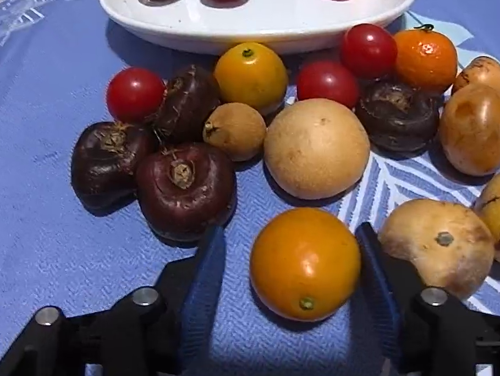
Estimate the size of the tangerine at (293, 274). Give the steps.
Actual size ~ 3.5 cm
Edge pixels: (264, 304), (344, 224)
Size in the image = sqrt((344 - 264)**2 + (304 - 224)**2) = 113 px
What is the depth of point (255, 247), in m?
0.104
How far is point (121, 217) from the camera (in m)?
0.136
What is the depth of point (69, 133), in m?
0.165
